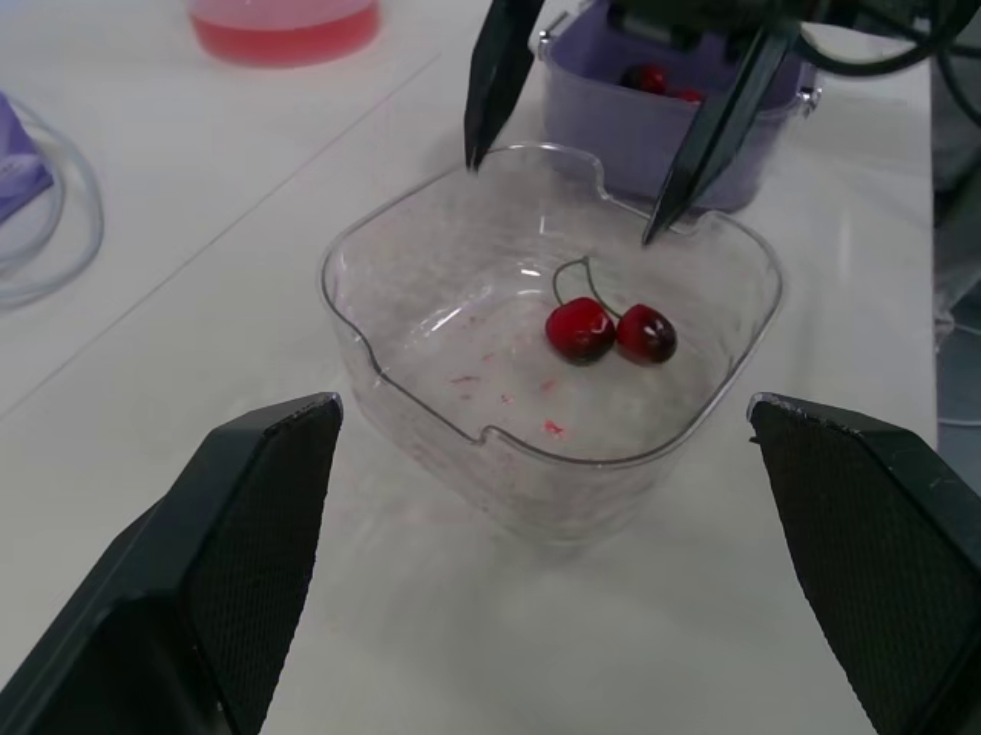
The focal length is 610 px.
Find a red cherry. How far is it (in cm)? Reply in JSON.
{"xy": [580, 333], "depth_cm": 28.4}
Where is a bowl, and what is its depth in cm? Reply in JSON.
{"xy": [437, 290], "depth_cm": 31.5}
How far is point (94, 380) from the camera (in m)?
0.278
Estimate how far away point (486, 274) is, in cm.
32.6
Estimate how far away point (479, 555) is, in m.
0.229
